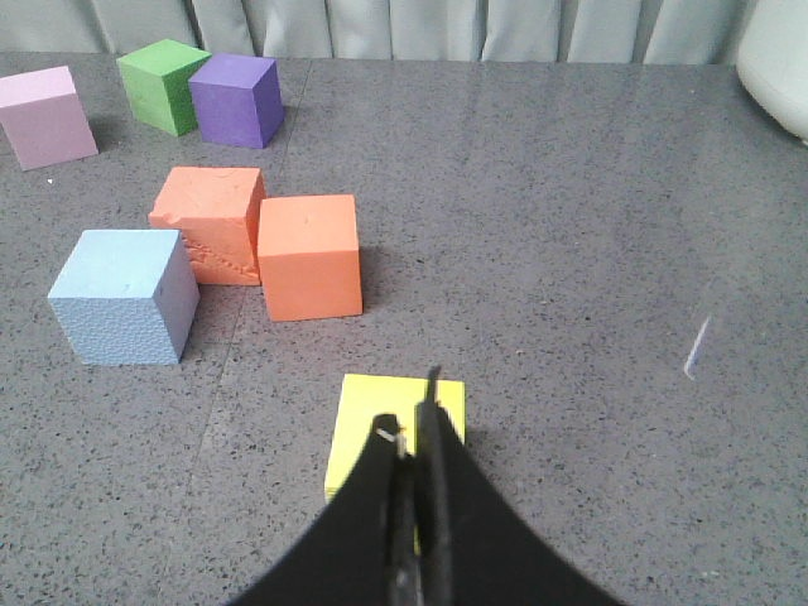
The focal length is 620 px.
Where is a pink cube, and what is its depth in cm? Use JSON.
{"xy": [43, 119], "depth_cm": 52.5}
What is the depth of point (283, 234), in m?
0.39
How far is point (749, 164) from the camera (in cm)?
56.4
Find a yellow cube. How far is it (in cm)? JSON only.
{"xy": [369, 397], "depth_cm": 29.8}
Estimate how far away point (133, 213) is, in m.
0.50
